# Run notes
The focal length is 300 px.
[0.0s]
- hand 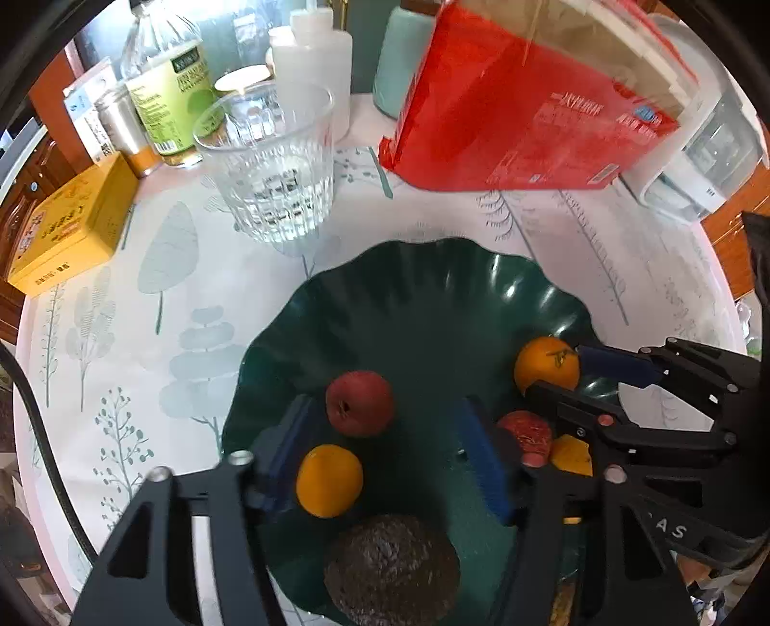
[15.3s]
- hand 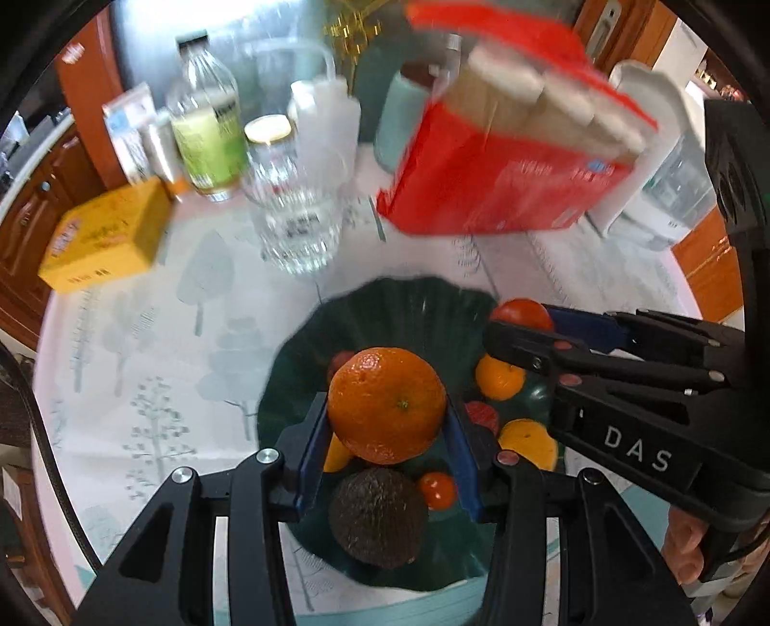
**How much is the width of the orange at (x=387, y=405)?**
I'd estimate 1.8 in.

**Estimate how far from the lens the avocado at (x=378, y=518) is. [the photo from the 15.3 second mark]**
The avocado at (x=378, y=518) sits about 5.2 in away.

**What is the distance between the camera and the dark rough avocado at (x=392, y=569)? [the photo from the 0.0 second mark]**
That's 3.2 in.

